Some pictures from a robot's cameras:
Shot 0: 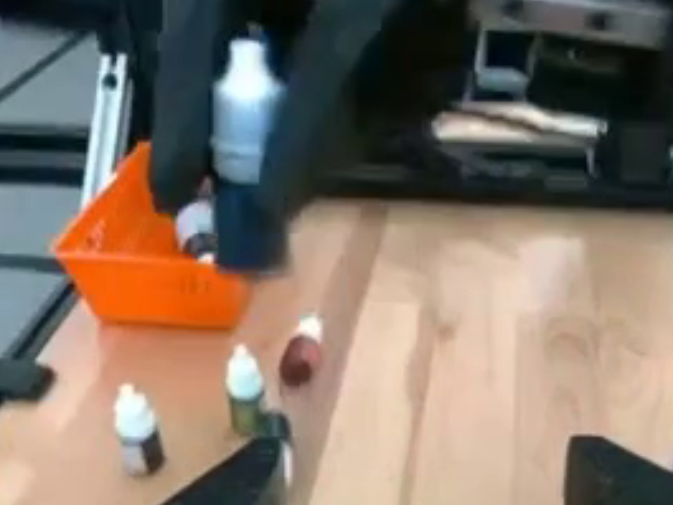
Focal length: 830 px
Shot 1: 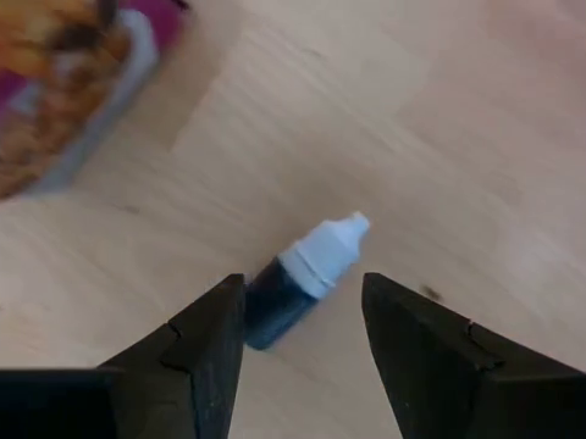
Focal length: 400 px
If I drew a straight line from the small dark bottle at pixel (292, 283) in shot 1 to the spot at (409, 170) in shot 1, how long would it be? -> ~0.048 meters
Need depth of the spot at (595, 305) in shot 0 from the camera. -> ~0.502 meters
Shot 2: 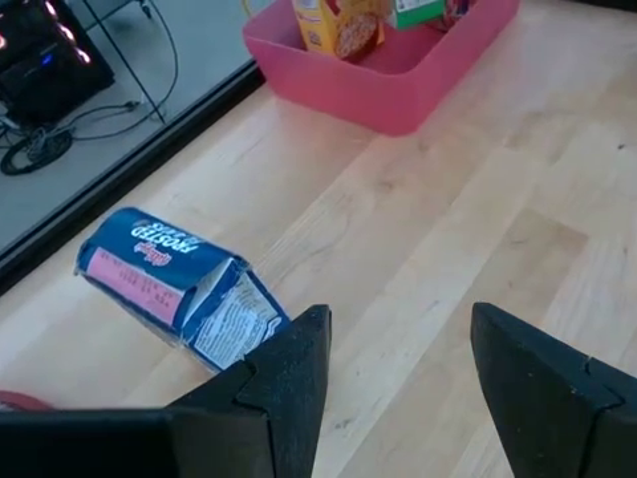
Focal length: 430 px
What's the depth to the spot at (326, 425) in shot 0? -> ~0.425 meters
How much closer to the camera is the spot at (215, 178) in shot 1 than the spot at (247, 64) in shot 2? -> 0.333 meters
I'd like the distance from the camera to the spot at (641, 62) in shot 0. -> ~0.206 meters
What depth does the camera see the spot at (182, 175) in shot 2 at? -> ~0.404 meters
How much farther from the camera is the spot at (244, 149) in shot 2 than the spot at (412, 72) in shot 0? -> 0.210 meters
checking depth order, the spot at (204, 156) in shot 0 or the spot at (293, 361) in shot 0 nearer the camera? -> The spot at (204, 156) in shot 0
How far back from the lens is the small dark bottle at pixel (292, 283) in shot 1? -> ~0.117 meters
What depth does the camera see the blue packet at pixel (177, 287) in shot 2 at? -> ~0.174 meters
